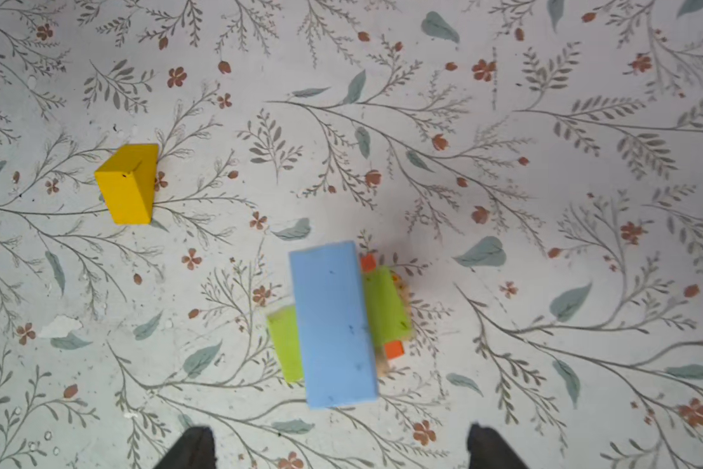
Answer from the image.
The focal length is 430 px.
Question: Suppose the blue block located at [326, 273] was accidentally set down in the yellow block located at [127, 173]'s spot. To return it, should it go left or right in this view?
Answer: right

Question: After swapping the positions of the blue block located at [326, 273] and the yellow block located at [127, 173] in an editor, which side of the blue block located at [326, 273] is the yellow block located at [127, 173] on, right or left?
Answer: right

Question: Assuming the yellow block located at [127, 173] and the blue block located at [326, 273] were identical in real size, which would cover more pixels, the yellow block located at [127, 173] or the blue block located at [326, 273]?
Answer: the blue block

